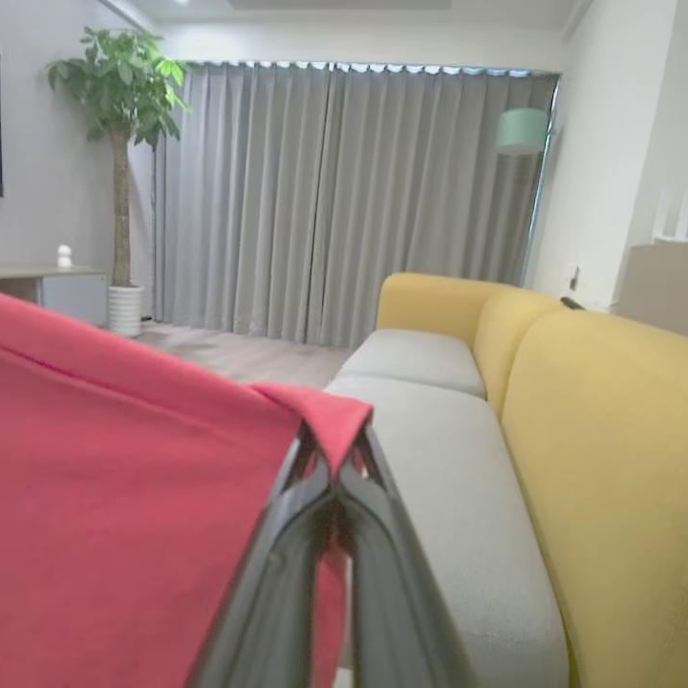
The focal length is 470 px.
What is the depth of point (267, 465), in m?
0.115
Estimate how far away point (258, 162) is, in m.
3.589
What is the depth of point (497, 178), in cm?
325.0
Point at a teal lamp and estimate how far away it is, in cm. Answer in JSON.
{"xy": [521, 129], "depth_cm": 267.7}
